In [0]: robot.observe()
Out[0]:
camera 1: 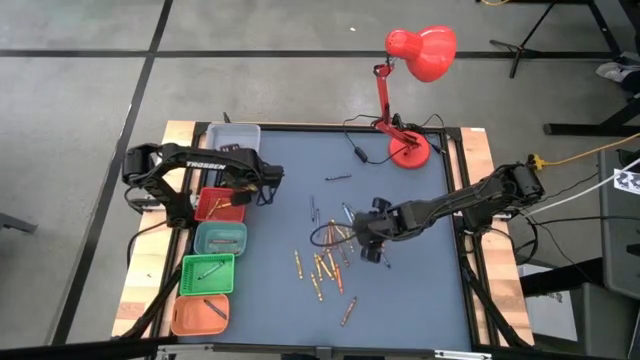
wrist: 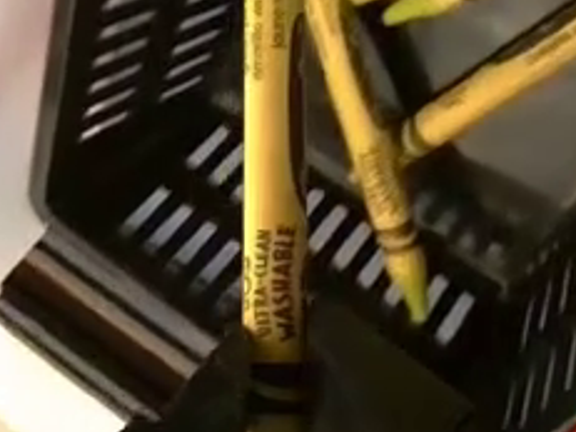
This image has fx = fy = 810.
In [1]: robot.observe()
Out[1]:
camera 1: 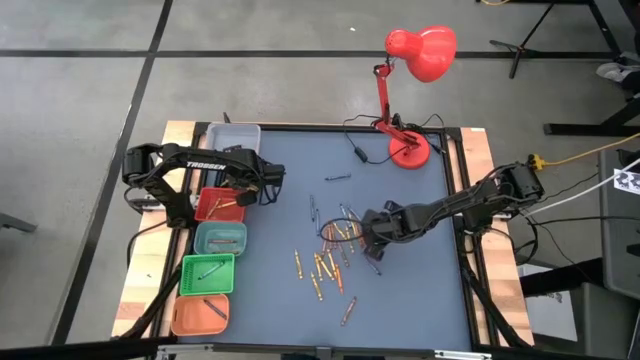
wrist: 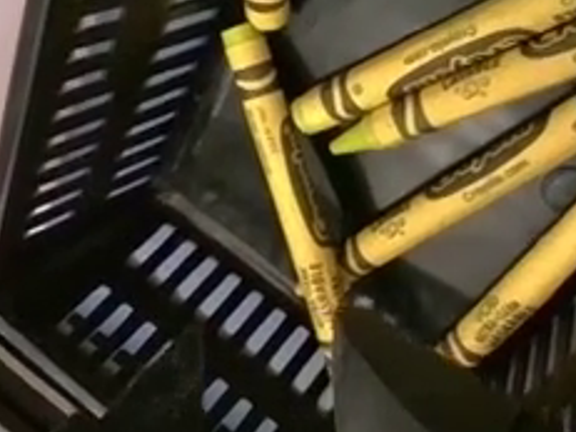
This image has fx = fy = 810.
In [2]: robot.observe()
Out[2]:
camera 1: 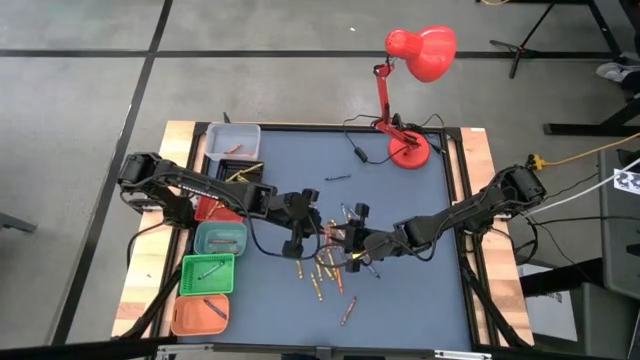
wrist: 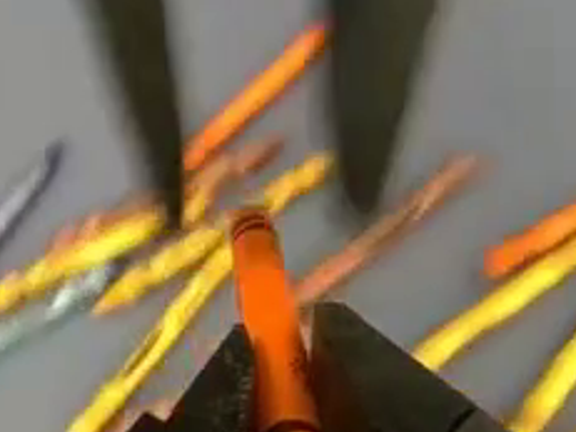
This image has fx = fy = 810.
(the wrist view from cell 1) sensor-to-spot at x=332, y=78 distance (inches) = 6.2
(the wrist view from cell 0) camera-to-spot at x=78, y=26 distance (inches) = 5.4
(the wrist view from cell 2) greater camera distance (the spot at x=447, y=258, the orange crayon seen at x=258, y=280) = spot at x=447, y=258
